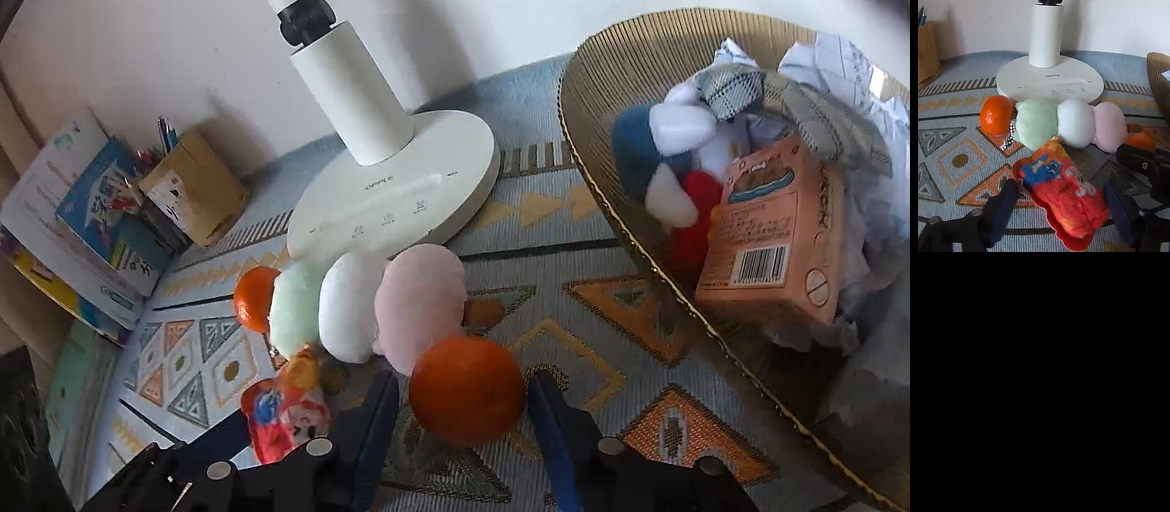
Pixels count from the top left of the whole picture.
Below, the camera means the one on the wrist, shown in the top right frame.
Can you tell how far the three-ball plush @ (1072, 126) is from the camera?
5.4 inches.
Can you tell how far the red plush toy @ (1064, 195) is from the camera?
3.8 inches.
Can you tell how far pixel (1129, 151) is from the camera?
4.4 inches.
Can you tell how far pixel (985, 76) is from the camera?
9.4 inches.
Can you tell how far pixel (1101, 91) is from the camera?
7.7 inches.
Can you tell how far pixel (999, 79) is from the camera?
8.1 inches.
